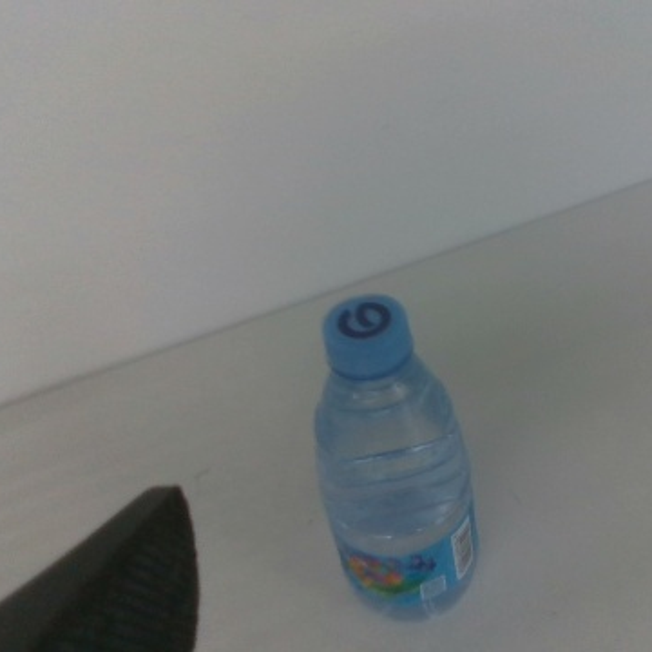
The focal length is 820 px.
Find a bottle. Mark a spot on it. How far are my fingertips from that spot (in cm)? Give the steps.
Where the fingertips would meet: pixel (452, 539), depth ~ 11.9 cm
Bottle: pixel (392, 450), depth ~ 31.1 cm
Forward = object depth - fingertip depth = 31.1 - 11.9 = 19.2 cm
Right of the fingertips ~ -1.7 cm
Down from the fingertips ~ 1.6 cm
Straight-line distance = sqrt(forward**2 + right**2 + down**2) = sqrt(19.2**2 + (-1.7)**2 + 1.6**2) = 19.3 cm
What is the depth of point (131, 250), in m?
0.494
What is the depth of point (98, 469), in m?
0.482
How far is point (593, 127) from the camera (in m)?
0.571
